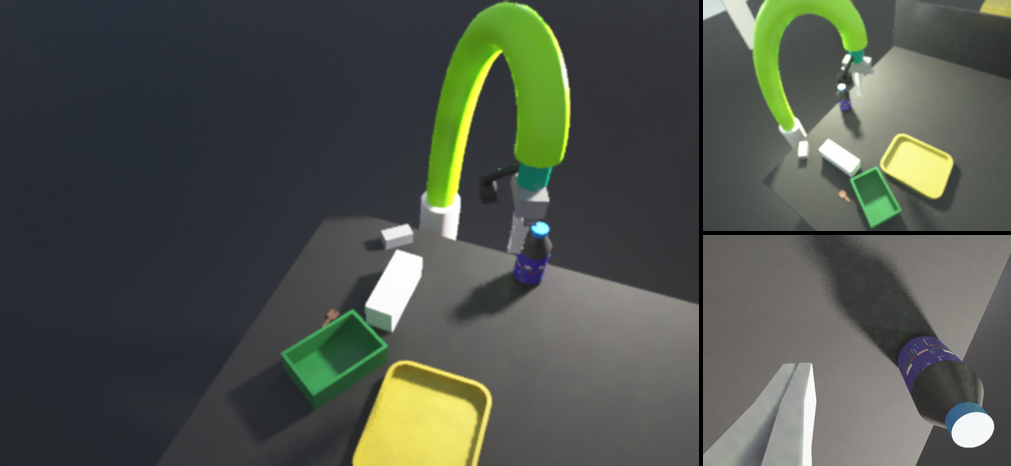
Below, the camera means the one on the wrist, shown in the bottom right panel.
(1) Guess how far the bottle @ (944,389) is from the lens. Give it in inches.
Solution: Around 7.8 inches.
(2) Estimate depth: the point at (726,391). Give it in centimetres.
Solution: Around 32.1 centimetres.
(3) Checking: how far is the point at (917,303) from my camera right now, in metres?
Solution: Approximately 0.289 metres.
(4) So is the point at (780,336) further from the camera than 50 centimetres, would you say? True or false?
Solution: False.
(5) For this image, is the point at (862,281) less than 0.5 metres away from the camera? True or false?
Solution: True.
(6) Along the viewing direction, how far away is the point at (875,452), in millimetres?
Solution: Estimated at 361 millimetres.
